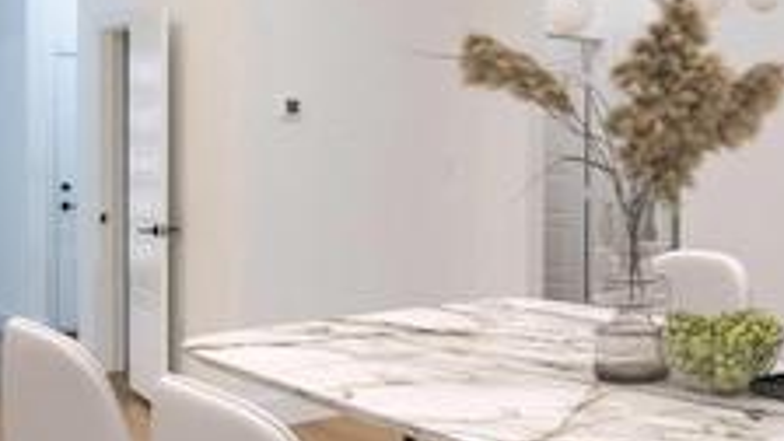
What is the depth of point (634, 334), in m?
1.943
